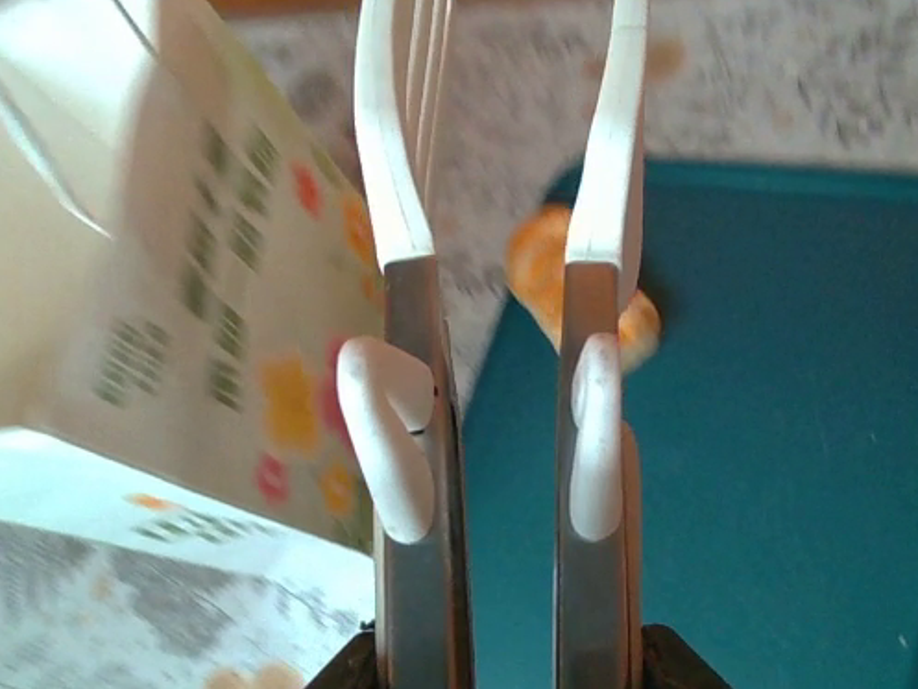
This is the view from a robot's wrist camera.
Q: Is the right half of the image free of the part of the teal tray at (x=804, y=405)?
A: no
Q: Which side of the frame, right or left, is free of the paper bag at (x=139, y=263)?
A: right
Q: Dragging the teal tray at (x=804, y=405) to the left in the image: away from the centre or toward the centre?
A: toward the centre
